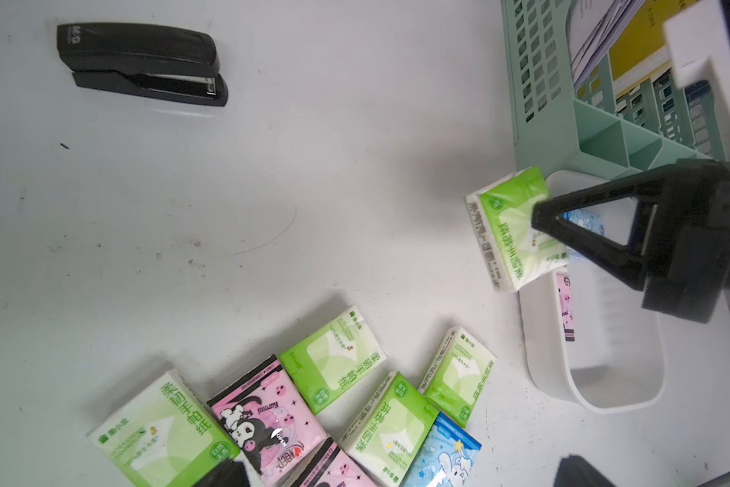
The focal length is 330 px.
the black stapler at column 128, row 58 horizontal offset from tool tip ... 20.4 cm left
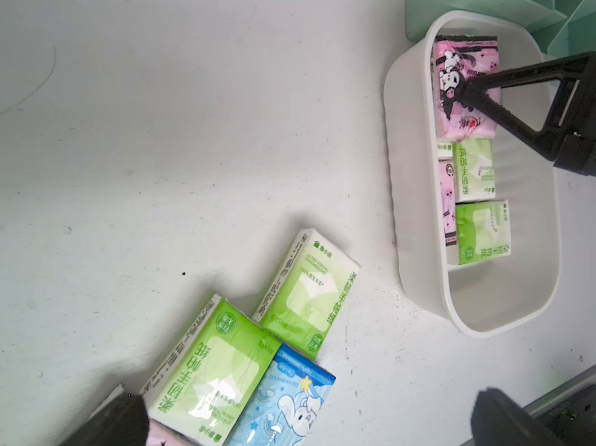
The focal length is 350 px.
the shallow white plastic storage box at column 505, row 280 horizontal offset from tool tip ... 19.5 cm right
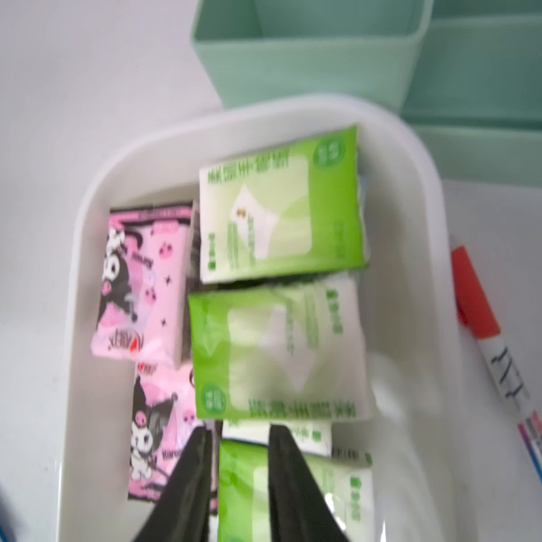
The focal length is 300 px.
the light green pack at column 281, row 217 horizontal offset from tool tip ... 1.9 cm right
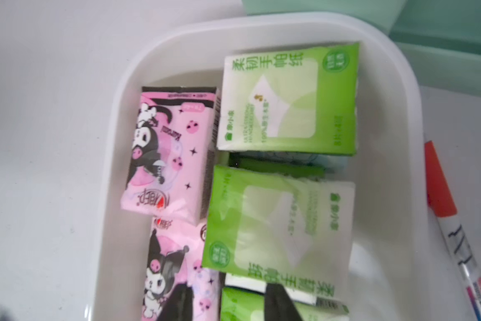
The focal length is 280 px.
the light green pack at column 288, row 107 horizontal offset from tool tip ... 3.4 cm right
